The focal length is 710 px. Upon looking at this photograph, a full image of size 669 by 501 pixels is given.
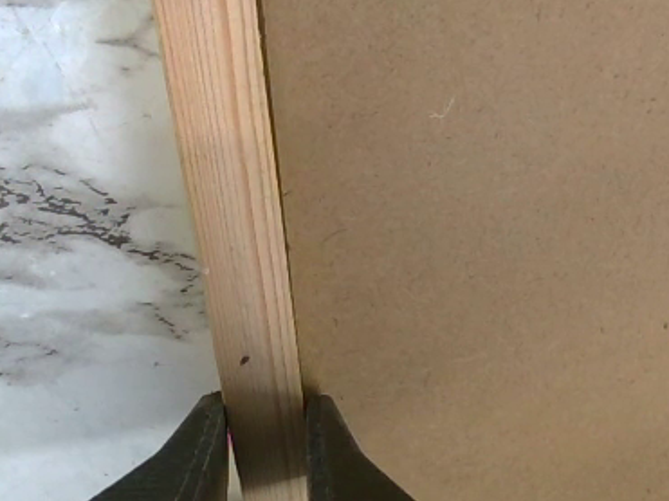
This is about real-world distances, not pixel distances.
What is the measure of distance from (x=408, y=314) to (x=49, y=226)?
0.074 m

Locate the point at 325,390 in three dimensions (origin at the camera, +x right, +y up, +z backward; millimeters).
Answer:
(-2, -31, -155)

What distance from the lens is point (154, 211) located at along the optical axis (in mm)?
135

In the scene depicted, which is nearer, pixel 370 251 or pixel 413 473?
pixel 370 251

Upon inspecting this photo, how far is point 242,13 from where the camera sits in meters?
0.116

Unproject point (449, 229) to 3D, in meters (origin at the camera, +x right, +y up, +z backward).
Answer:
(0.023, 0.004, -0.144)

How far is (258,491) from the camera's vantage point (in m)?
0.148

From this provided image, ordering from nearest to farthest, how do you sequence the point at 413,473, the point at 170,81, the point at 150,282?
the point at 170,81, the point at 150,282, the point at 413,473

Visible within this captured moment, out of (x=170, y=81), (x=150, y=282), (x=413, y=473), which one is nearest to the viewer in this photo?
(x=170, y=81)

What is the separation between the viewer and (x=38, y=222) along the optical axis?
131 mm

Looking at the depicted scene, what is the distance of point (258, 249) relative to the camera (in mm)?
129

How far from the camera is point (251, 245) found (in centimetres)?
12.9

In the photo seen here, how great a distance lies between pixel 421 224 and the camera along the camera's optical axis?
0.143m

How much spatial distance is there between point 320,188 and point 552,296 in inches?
2.23

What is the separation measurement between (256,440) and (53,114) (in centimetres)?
7.3

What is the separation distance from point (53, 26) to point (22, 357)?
0.214ft

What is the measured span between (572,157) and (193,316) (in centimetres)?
8.2

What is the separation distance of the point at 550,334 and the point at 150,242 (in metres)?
0.088

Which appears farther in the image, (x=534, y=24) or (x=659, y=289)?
(x=659, y=289)

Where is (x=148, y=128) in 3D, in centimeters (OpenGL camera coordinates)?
(-3.4, 2.2, -12.9)

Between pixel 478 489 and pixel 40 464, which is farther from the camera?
pixel 478 489

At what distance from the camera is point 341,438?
0.369 ft

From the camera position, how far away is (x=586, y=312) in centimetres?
15.7
